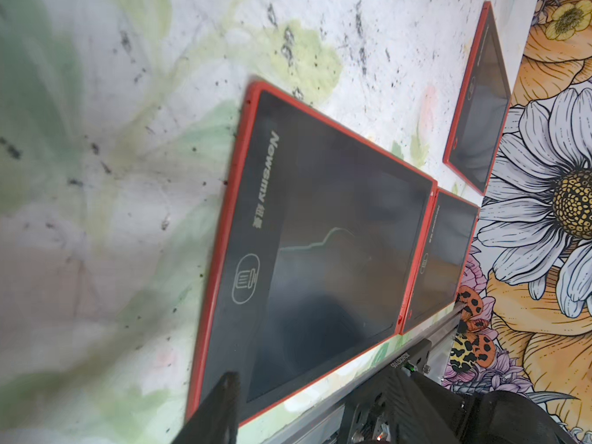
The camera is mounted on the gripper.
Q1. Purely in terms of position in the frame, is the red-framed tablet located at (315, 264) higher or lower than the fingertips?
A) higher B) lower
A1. A

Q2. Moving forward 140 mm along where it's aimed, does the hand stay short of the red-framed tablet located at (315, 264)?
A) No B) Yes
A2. A

